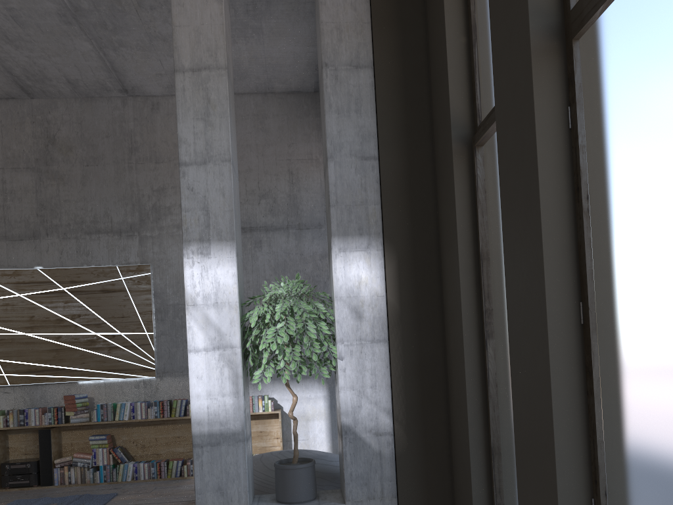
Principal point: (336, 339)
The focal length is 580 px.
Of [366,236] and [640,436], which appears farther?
[366,236]

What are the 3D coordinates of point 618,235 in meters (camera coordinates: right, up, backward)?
(1.18, 0.44, -2.40)

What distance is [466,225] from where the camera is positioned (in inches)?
160

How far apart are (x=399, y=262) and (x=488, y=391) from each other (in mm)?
1239

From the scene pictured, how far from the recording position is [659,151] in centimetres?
211

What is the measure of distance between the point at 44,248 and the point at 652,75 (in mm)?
7502

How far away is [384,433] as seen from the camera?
4495 mm

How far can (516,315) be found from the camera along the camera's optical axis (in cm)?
304

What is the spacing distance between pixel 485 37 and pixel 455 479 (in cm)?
315

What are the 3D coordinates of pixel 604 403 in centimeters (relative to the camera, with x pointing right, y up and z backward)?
(120, -29, -259)

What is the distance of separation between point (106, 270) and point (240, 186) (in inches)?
83.4

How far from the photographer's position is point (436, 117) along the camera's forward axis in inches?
175

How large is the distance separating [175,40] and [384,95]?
1671 mm

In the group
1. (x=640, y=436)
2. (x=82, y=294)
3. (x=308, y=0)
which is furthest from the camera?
(x=82, y=294)

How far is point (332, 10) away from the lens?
454 centimetres

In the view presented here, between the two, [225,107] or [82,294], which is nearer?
[225,107]

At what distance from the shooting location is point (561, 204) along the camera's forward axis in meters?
2.69

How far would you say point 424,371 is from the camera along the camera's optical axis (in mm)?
4522

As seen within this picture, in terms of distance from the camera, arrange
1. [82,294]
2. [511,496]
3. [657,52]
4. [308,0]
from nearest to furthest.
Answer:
[657,52], [511,496], [308,0], [82,294]

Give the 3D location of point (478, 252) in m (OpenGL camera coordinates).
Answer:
(1.00, 0.61, -4.06)

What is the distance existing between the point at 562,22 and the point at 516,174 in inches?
27.7

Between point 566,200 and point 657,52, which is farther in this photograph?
point 566,200

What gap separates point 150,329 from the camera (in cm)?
771
